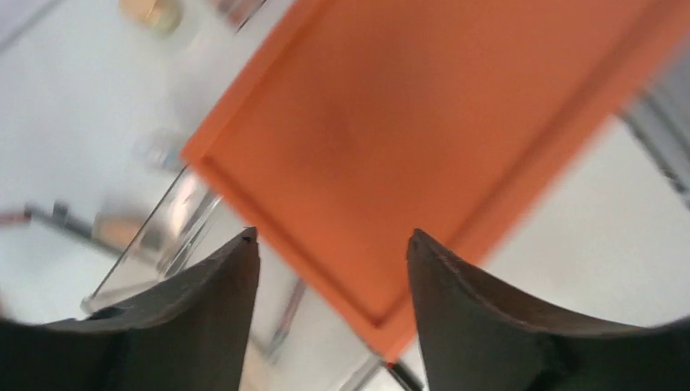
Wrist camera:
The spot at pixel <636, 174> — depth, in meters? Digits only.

0.357

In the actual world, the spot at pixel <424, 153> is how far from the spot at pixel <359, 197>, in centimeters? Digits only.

3.8

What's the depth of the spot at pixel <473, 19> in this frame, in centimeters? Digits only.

18.7

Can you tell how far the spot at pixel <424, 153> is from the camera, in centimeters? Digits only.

19.2

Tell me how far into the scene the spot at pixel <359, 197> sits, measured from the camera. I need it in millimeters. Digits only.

198

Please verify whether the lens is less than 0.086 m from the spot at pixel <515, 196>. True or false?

false

